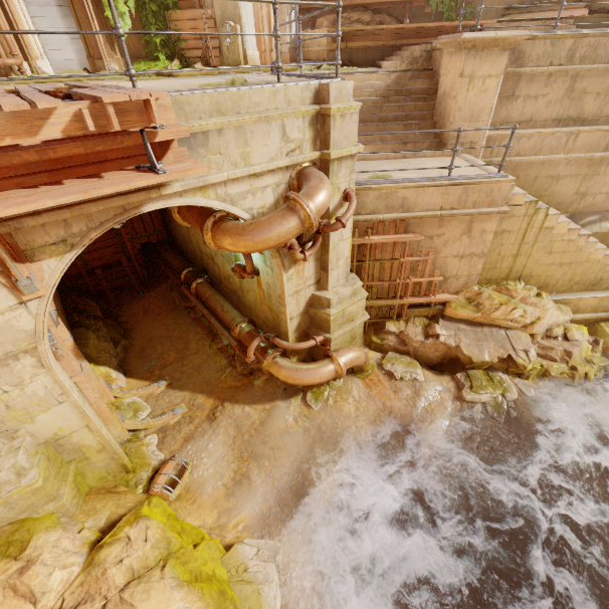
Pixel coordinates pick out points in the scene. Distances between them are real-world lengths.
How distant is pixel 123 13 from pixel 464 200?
1278cm

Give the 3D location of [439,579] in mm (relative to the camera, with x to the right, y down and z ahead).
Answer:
(2495, 5064, 5869)

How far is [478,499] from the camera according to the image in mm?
6765

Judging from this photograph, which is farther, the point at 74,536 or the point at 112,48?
the point at 112,48

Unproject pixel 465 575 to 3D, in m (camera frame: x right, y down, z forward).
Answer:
(3.00, 5.03, 5.91)

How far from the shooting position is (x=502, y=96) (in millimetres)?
8637

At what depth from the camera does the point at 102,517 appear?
5.54 metres

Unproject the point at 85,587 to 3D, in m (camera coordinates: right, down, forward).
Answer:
(-3.00, 3.89, 4.43)

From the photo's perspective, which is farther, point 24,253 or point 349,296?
point 349,296

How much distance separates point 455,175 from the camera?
24.3ft

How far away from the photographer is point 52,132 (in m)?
2.95

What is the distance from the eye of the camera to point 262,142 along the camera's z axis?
5042mm

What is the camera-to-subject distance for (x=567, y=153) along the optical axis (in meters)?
9.42

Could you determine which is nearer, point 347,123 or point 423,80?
point 347,123

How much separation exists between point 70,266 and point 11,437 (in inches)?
332

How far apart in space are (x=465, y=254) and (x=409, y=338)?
2600 millimetres

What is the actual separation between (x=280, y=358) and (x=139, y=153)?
507 centimetres

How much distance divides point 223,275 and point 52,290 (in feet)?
18.8

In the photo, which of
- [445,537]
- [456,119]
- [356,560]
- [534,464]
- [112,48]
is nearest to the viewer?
[356,560]

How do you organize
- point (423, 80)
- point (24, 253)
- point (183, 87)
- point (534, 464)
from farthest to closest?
1. point (423, 80)
2. point (534, 464)
3. point (183, 87)
4. point (24, 253)

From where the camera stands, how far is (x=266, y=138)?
5054 millimetres

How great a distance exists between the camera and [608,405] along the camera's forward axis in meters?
8.17

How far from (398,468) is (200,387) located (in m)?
5.29
